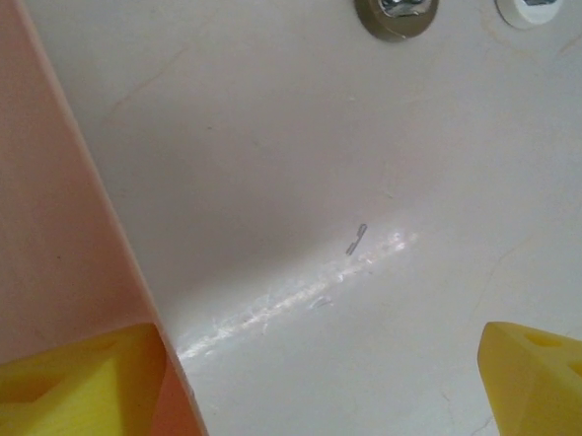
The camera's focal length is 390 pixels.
Operator: Measure how far the stapler at pixel (396,3) is from the gripper's fingertips. Report lengths in millimetres.
Robot: About 99 mm.
